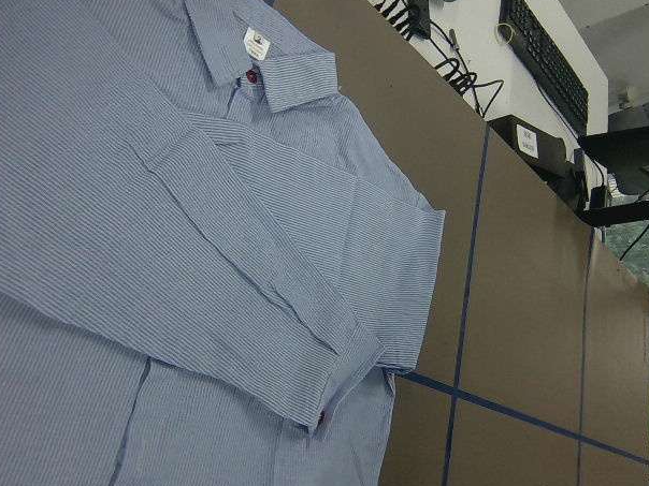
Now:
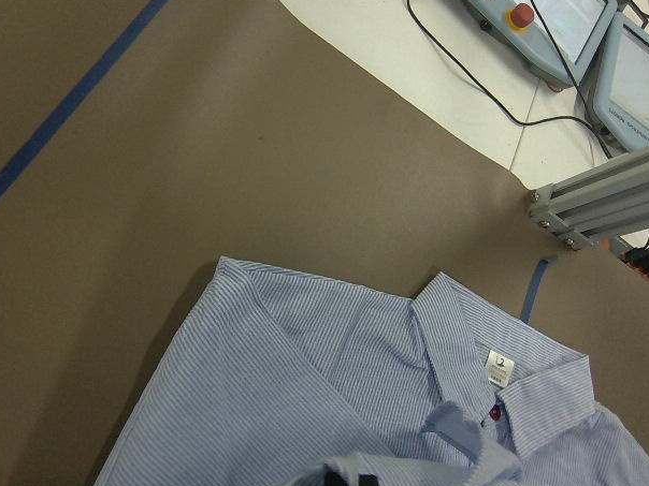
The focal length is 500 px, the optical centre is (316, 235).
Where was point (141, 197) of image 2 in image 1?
out of view
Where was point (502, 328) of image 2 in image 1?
[259, 11]
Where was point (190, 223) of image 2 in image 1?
out of view
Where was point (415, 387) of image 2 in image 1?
[175, 37]
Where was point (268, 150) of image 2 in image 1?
out of view
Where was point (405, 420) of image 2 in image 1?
[166, 62]
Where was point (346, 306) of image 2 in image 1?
out of view
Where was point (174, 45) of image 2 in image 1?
out of view
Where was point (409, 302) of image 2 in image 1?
out of view
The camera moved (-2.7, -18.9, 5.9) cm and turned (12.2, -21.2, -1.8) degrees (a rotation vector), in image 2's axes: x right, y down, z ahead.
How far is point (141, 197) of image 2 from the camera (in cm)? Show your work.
Same point in image 1: out of view, so can't triangulate
Depth: about 34.1 cm
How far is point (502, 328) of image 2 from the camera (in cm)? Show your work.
Same point in image 1: (259, 11)
Lens distortion: small
Without the rotation = (259, 11) rotated by (-12.2, 21.2, 1.8) degrees = (451, 127)
Parallax in y = 127 - 328 = -201 px
Pixels from centre = 127 - 235 = -108 px
Depth = (focal length * move down - pixels from centre * move ahead) / parallax = (500 * (-18.9) - (-108) * 5.9) / (-201) = (-9450 - (-637.2)) / (-201) = -8812.8 / (-201) = 43.8 cm
